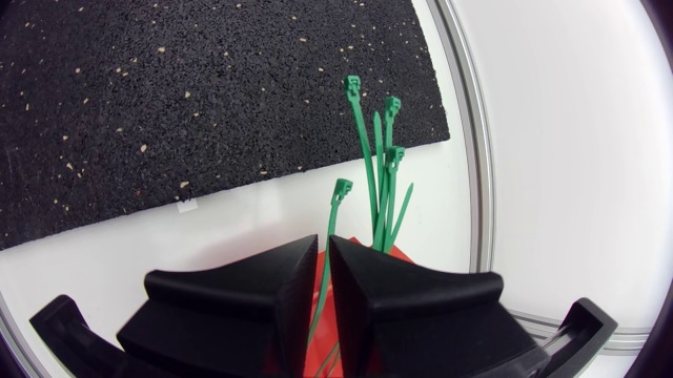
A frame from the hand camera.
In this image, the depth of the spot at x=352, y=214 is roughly 8.7 inches.
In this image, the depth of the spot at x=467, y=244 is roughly 14.3 inches.
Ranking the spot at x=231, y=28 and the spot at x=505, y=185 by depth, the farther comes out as the spot at x=505, y=185.
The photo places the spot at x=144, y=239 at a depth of 5.0 inches.
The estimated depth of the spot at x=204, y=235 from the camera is 6.0 inches.
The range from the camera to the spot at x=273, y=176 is 6.7 inches.
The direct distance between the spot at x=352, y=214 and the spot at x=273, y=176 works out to 3.5 inches.
